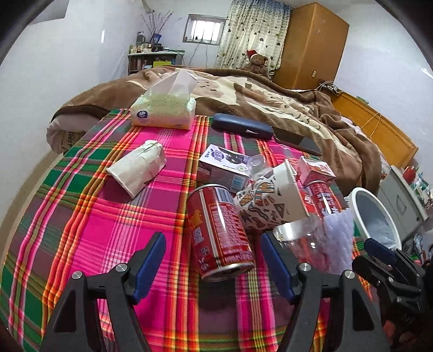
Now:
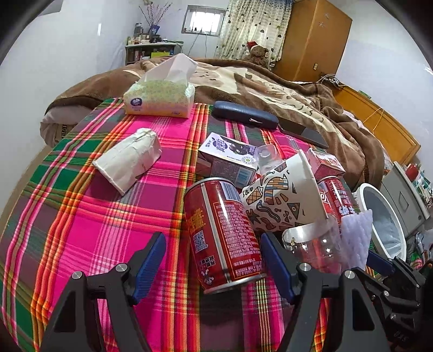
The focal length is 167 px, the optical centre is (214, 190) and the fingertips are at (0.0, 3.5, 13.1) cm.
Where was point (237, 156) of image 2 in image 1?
[232, 165]
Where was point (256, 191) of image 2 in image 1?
[248, 195]
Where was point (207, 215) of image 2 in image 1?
[204, 214]
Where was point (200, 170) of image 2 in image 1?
[200, 177]
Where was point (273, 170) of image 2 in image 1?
[262, 177]
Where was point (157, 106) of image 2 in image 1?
[161, 119]
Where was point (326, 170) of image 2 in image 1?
[316, 176]
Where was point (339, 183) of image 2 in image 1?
[324, 187]
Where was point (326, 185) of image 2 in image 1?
[311, 189]
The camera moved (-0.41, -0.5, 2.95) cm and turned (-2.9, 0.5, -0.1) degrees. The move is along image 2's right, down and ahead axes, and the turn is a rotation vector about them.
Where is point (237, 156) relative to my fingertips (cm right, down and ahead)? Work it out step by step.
Same point in image 1: (232, 165)
Lens distortion: small
With the camera's turn undone = (232, 165) rotated by (2.9, -0.5, 0.1) degrees = (231, 156)
Shift in x = 231 - 237 = -6 px, too small to triangulate
Depth by eye: about 18.9 cm
Right of the camera = (x - centre x) * depth / focal length = (237 - 214) * 18.9 / 167 = 2.6 cm
Down from the camera = (y - centre y) * depth / focal length = (156 - 190) * 18.9 / 167 = -3.8 cm
Offset = (right, down, depth) - fingertips = (2.6, -3.8, 18.9) - (0.0, 3.5, 13.1) = (2.6, -7.3, 5.8) cm
Between the fingers? no
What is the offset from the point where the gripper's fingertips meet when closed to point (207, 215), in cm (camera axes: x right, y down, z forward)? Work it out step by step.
Same point in image 1: (204, 214)
Lens distortion: small
With the camera's turn undone = (204, 214) rotated by (2.9, -0.5, 0.1) degrees = (203, 205)
Shift in y = 205 - 215 = -10 px
Pixels from centre = 205 - 190 = 15 px
Depth = (focal length * move down - pixels from centre * move ahead) / shift = (167 * (-0.5) - 15 * 2.95) / (-10) = (-83.5 - 44.25) / (-10) = -127.75 / (-10) = 12.8 cm
Right of the camera = (x - centre x) * depth / focal length = (207 - 214) * 12.8 / 167 = -0.5 cm
Down from the camera = (y - centre y) * depth / focal length = (215 - 190) * 12.8 / 167 = 1.9 cm
Offset = (right, down, depth) - fingertips = (-0.5, 1.9, 12.8) - (0.0, 3.5, 13.1) = (-0.5, -1.6, -0.3) cm
Between the fingers? maybe
